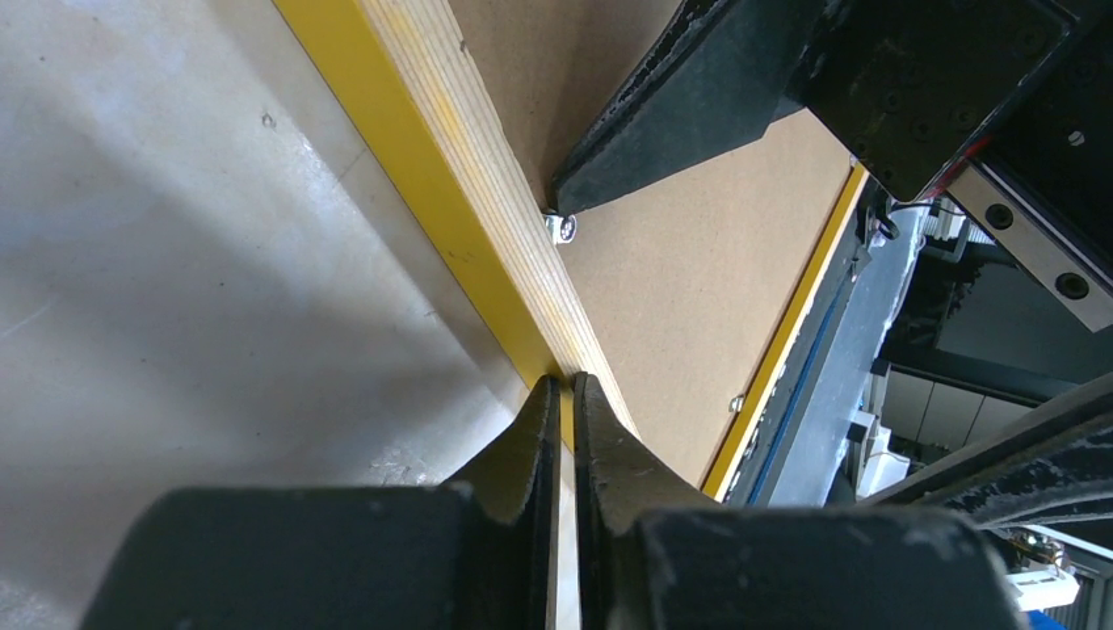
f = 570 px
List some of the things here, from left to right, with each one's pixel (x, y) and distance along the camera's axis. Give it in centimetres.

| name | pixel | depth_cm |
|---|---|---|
| small metal screw | [998, 215] | 12.6 |
| small metal screw | [1070, 285] | 11.9 |

